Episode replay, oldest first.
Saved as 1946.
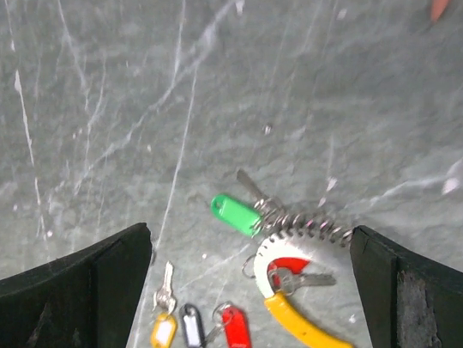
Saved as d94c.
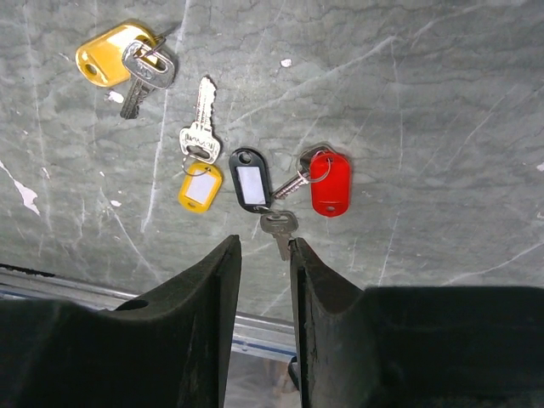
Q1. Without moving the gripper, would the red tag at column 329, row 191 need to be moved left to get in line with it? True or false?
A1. True

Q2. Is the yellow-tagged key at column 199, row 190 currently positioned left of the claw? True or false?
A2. True

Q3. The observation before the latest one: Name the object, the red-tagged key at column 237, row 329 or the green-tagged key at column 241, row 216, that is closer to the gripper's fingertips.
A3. The green-tagged key

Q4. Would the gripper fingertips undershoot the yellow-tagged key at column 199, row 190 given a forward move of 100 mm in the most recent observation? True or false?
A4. False

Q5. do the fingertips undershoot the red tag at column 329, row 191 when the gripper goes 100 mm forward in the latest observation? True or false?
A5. False

